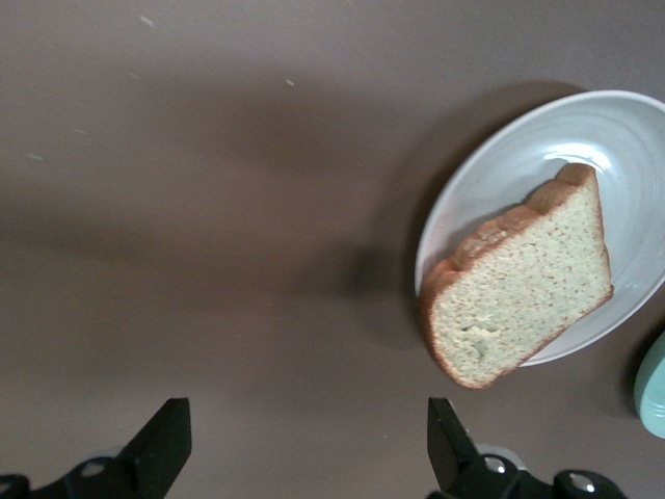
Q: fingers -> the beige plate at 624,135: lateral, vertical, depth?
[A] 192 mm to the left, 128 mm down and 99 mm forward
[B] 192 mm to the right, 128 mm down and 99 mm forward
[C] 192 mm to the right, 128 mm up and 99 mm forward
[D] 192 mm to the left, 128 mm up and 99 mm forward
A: [C]
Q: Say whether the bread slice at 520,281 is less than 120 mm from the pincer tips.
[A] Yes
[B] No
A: [B]
